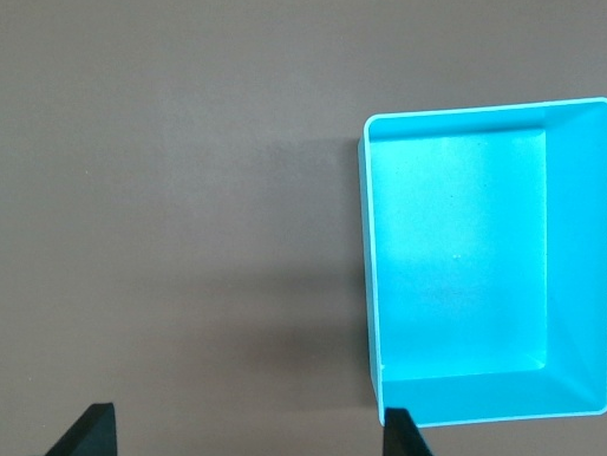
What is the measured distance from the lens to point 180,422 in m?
0.558

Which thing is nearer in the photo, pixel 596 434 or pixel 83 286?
pixel 83 286

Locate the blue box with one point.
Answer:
(576, 262)

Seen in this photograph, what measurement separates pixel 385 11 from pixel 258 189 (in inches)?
9.86

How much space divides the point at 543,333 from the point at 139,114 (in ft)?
1.827

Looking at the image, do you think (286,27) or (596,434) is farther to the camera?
(596,434)

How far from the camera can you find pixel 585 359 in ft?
1.662

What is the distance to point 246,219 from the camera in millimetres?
546

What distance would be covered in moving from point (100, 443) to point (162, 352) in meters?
0.444

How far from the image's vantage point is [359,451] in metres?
0.570

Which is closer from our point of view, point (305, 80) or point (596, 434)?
point (305, 80)

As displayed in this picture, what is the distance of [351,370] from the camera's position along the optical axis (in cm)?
56.2

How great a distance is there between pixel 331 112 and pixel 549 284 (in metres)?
0.335

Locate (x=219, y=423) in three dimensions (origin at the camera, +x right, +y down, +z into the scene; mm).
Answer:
(-107, 247, 561)

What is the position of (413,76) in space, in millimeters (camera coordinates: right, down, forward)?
(127, -175, 544)

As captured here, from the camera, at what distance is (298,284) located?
55.3 cm

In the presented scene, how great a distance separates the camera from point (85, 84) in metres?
0.529

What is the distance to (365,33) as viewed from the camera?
0.539 meters
